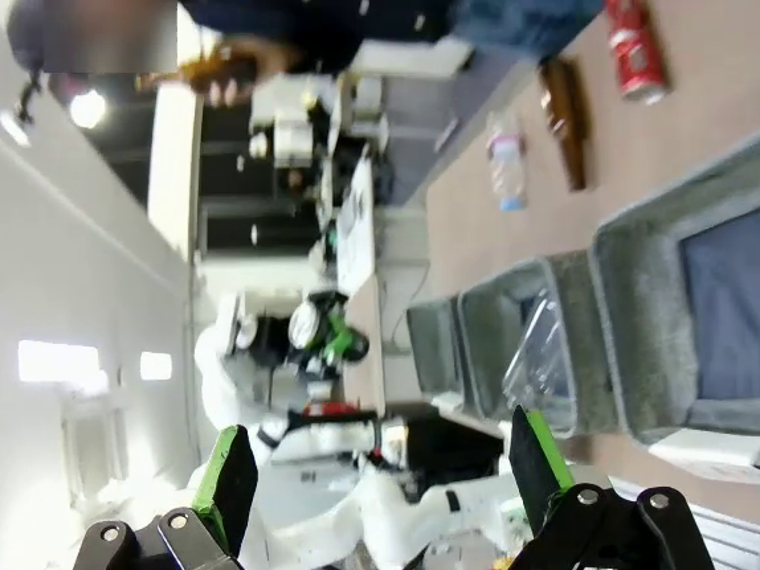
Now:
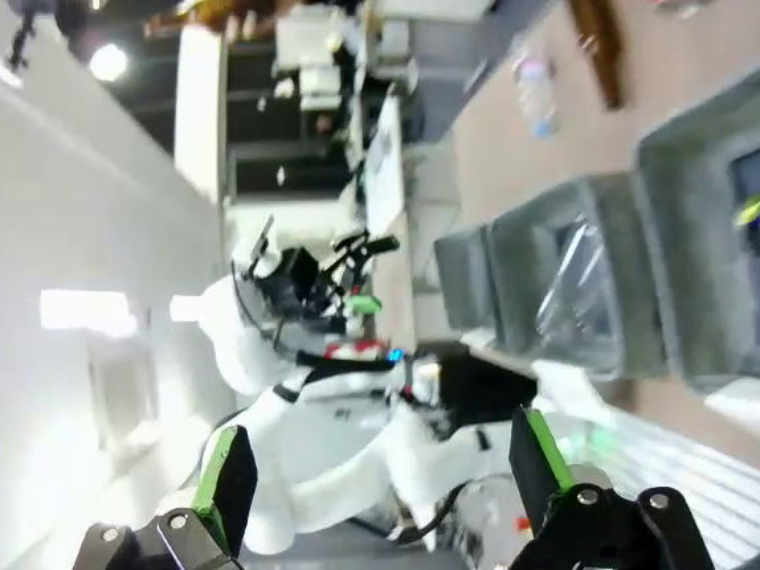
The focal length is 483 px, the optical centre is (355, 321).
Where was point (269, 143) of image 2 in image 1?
[240, 199]
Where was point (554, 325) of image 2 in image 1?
[518, 388]
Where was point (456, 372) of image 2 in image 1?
[423, 435]
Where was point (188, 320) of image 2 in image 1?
[157, 379]
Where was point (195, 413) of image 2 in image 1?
[162, 472]
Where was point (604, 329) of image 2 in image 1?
[563, 392]
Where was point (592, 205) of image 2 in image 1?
[553, 283]
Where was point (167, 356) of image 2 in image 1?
[136, 415]
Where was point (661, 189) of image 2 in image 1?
[613, 271]
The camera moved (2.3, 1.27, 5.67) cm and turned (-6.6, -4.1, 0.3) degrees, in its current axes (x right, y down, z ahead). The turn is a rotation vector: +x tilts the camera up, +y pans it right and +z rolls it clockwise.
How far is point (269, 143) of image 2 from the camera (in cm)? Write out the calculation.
Same point in image 1: (240, 199)
Lens distortion: too large to triangulate
Depth ≈ 472.9 cm
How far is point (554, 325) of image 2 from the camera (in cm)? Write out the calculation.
Same point in image 1: (518, 388)
Lens distortion: too large to triangulate
Depth ≈ 62.2 cm
